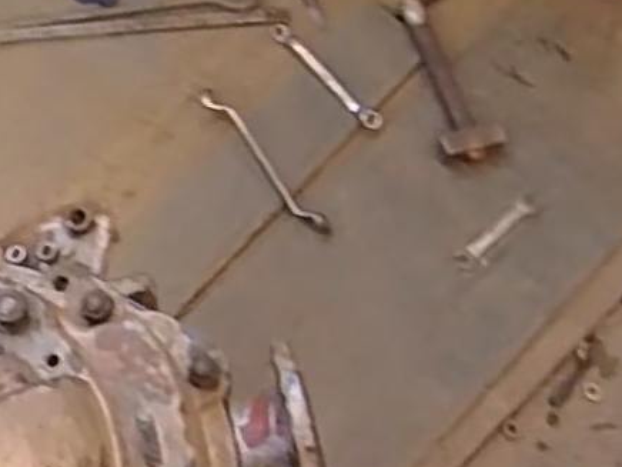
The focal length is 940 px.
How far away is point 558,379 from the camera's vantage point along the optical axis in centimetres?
146.1

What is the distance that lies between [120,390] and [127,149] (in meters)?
0.89

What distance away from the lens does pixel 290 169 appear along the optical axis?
5.060 ft

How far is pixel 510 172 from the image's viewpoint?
1.54m

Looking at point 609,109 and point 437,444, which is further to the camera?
point 609,109

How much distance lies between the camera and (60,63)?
1578 mm

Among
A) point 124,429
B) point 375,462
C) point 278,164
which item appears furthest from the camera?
point 278,164

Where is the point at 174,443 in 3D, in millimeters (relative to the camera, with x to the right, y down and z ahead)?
(-99, 150, 690)

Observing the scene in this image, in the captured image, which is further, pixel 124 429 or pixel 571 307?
pixel 571 307

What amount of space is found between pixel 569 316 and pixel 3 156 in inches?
36.60

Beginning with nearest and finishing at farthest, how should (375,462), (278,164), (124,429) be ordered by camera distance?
(124,429) → (375,462) → (278,164)

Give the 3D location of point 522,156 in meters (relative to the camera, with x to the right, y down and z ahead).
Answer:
(0.337, -0.126, 1.559)

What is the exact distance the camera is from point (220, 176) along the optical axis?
4.993 feet

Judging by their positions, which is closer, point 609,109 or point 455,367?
point 455,367

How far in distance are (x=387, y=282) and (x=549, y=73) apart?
443mm

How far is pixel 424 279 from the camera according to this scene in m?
1.51

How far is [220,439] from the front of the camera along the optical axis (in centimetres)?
76.6

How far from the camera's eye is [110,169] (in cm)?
152.8

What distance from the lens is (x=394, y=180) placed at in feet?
5.11

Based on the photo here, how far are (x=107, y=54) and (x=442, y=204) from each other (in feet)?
2.02

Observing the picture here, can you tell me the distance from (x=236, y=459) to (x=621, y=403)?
84.9 cm

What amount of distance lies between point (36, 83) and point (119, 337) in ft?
3.15

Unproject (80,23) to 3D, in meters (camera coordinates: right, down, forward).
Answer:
(-0.404, -0.368, 1.605)
